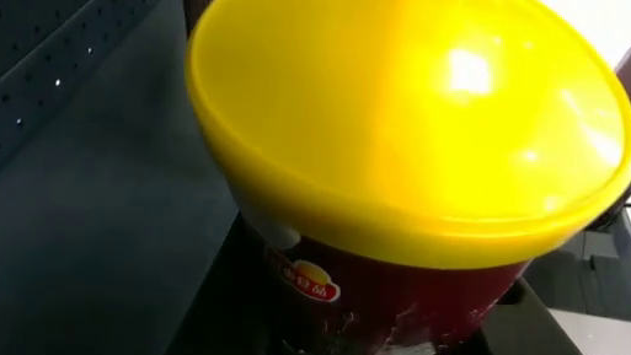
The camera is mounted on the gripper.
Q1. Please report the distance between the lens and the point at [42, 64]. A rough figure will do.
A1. About 31 cm

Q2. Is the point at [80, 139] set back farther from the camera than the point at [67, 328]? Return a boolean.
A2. True

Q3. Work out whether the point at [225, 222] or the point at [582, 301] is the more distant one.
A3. The point at [582, 301]

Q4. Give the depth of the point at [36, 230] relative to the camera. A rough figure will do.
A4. About 26 cm

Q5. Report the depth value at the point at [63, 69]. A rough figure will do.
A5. About 33 cm

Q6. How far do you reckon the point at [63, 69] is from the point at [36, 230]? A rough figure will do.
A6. About 14 cm

